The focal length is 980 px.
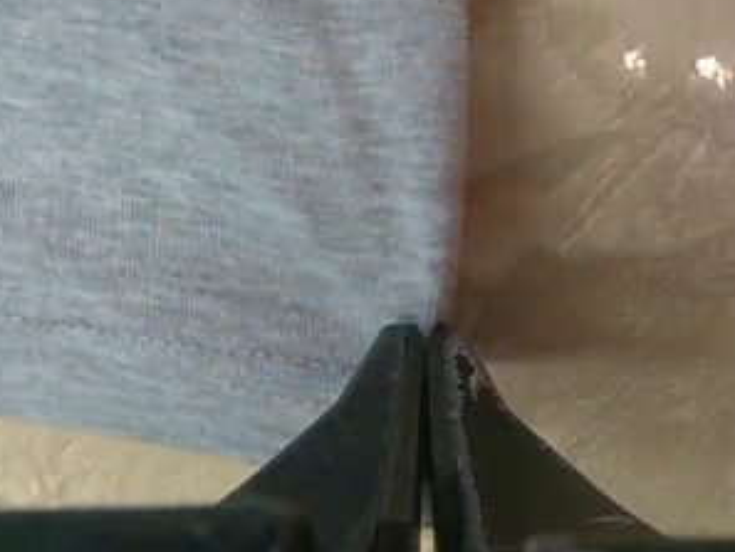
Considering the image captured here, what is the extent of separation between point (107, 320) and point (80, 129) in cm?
3.5

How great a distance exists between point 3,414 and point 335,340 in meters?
0.069

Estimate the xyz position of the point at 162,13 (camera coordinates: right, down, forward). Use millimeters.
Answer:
(-33, -42, 156)

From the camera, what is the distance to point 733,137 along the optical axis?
0.509ft

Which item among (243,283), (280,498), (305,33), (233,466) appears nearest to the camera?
(280,498)

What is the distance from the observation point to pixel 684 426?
181mm

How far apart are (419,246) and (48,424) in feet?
0.274

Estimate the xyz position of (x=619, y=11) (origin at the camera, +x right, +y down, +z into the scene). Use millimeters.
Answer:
(40, -42, 149)

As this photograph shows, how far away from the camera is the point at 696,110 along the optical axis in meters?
0.154

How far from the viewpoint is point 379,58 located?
0.501 feet

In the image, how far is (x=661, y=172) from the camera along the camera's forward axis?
160 mm

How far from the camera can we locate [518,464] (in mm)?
91

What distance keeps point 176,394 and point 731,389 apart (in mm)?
103

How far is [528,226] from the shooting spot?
0.548 feet

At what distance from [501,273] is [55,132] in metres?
0.080

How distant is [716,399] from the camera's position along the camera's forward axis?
0.178m

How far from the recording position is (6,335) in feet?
0.601

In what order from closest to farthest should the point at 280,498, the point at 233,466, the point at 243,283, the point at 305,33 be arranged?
the point at 280,498, the point at 305,33, the point at 243,283, the point at 233,466

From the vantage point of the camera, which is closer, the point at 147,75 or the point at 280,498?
the point at 280,498

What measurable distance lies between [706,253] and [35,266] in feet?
0.387

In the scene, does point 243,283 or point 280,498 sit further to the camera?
point 243,283

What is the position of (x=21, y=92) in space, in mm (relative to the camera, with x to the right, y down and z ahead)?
(-58, -31, 165)
